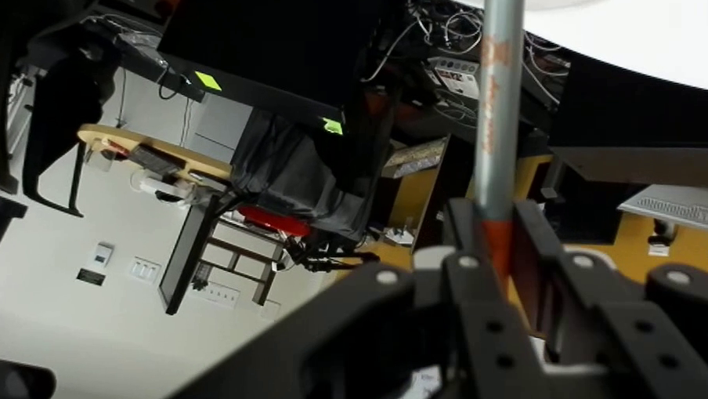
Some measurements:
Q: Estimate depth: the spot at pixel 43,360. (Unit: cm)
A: Around 400 cm
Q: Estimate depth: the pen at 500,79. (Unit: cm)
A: Around 15 cm
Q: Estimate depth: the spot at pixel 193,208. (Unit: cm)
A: Around 246 cm
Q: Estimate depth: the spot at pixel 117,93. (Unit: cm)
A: Around 401 cm
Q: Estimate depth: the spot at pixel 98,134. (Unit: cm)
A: Around 201 cm
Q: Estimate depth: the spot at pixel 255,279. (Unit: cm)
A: Around 301 cm
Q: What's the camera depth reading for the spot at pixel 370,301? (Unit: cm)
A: Around 11 cm
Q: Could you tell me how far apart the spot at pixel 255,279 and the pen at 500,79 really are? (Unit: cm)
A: Around 294 cm
